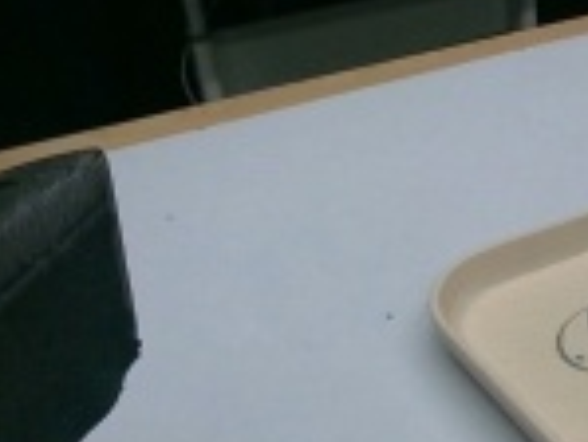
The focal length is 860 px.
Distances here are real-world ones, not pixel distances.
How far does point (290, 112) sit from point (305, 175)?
0.09m

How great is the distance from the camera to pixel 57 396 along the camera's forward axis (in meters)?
0.08

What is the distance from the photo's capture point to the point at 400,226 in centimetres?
34.7

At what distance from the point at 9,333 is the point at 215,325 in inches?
9.05

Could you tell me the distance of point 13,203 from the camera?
82mm

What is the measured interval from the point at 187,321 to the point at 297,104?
21.9 cm

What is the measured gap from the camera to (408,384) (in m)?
0.26

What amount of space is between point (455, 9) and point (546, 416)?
169.0 centimetres

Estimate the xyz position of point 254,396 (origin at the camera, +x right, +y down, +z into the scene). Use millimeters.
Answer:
(-11, 53, 268)

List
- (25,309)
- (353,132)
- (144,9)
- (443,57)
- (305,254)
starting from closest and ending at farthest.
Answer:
(25,309), (305,254), (353,132), (443,57), (144,9)

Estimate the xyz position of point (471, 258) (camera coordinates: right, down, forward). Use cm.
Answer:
(6.1, 1.3, 28.9)

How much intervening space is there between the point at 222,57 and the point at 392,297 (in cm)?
158.8

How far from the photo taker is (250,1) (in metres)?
1.81

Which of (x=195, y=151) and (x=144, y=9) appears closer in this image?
(x=195, y=151)

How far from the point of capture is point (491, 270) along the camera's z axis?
28.9 centimetres

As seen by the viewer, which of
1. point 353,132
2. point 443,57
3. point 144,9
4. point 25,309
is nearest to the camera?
point 25,309

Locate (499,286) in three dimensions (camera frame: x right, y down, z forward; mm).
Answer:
(70, 22, 288)

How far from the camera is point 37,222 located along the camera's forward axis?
0.271 ft

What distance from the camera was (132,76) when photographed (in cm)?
182.7

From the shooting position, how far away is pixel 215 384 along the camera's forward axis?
27.7cm

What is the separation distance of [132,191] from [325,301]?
0.15 meters

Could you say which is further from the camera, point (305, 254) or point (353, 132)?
point (353, 132)
